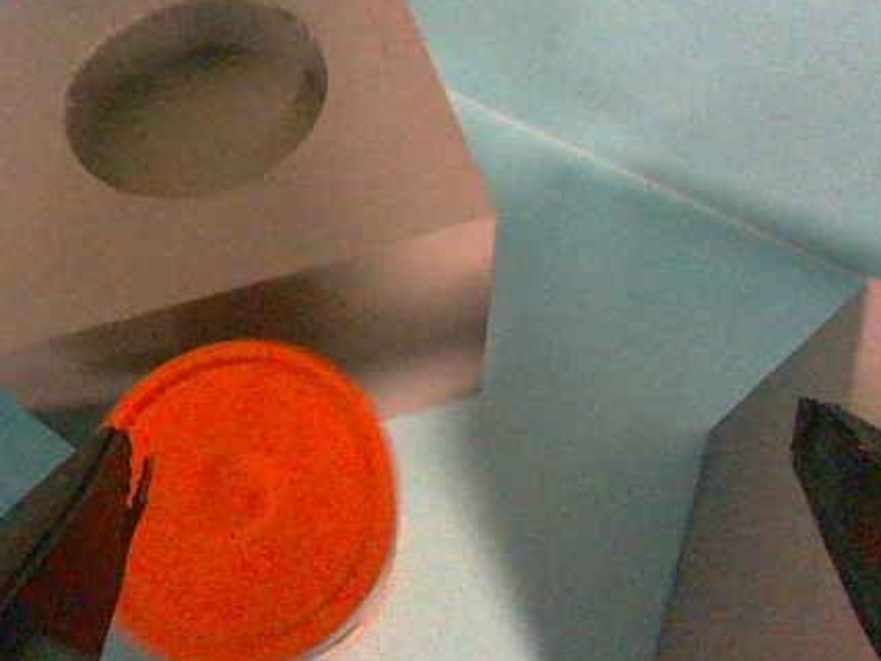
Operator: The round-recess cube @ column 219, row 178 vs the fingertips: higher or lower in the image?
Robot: higher
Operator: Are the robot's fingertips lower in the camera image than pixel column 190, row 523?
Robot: no
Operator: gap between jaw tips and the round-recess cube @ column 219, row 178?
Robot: approximately 0.075 m
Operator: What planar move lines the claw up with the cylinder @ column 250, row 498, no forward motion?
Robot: left by 0.024 m and down by 0.020 m
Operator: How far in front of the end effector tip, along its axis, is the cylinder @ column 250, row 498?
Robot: approximately 0.008 m
